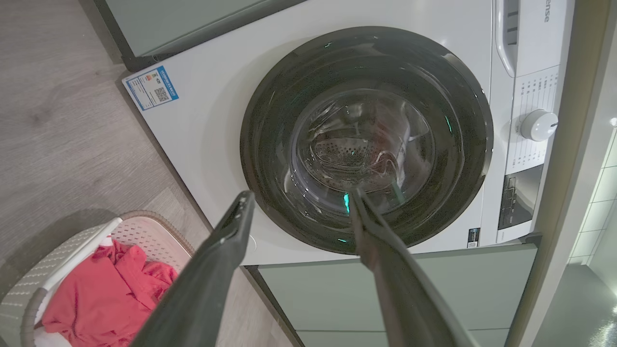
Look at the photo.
Question: Is pixel (277, 274) nearer the camera than pixel (431, 86), or is it the reverse?
Answer: pixel (431, 86)

Question: Is pixel (248, 67) nearer the camera than pixel (485, 209), or is it the reverse?
Answer: pixel (248, 67)

Question: Is pixel (145, 224) nearer the camera than pixel (428, 209), or is it the reverse?
Answer: pixel (145, 224)

Question: depth of pixel (370, 98)
(Unit: m) Just the number.
Answer: 0.432

Question: If you stretched a string from pixel (428, 209) straight to pixel (431, 86), how long would it be in m? Just the number.
Answer: 0.253

